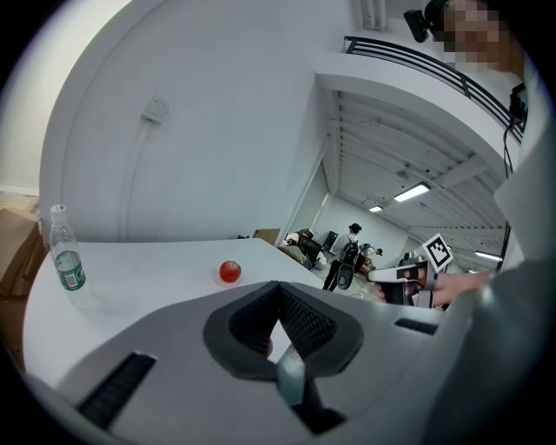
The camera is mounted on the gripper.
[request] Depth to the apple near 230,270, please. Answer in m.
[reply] Approximately 0.429 meters
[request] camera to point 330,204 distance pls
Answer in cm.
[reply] Approximately 524.7 centimeters
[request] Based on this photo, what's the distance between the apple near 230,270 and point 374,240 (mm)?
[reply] Approximately 5988 millimeters
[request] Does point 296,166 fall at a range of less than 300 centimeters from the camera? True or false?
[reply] True
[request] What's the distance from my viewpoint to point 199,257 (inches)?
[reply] Approximately 19.6 inches
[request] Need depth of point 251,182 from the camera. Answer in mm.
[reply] Approximately 920 millimeters
